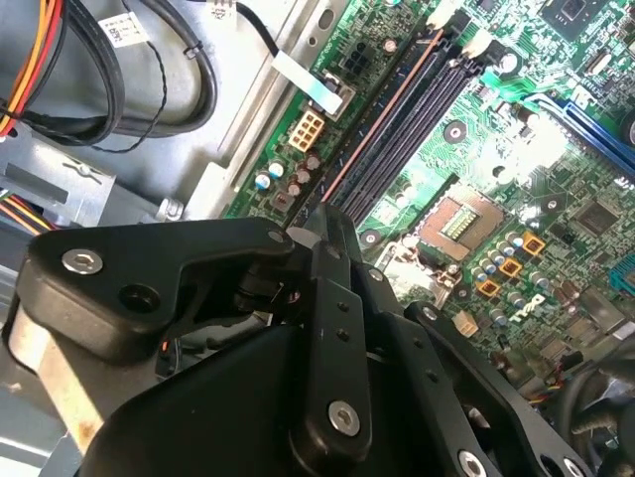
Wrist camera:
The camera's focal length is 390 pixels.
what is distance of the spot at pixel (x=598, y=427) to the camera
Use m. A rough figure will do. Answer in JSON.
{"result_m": 0.20}
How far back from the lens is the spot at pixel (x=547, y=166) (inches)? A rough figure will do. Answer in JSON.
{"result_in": 8}
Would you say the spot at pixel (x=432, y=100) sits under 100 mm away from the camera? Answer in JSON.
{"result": false}
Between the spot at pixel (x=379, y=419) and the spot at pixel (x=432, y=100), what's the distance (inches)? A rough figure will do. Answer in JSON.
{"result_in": 6}
